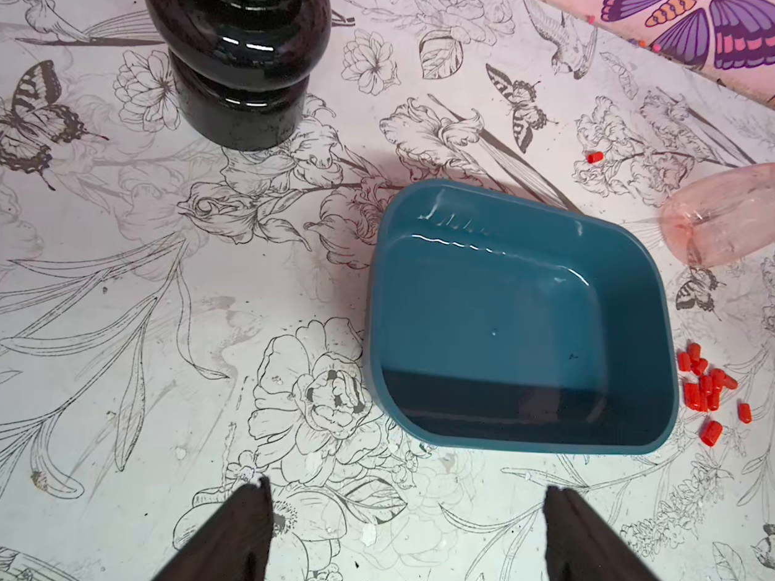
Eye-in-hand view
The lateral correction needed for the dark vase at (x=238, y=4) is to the left.
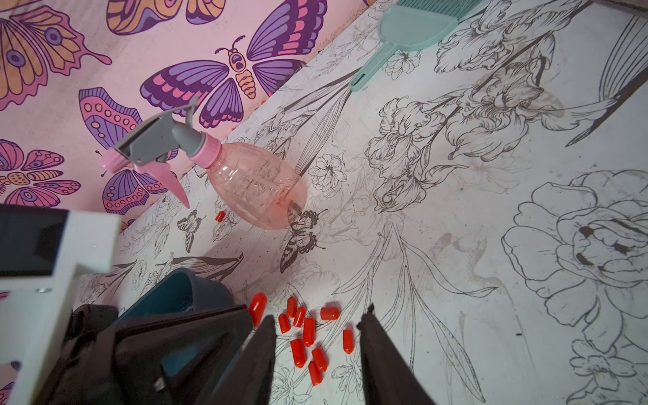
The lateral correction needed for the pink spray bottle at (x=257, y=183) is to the left.
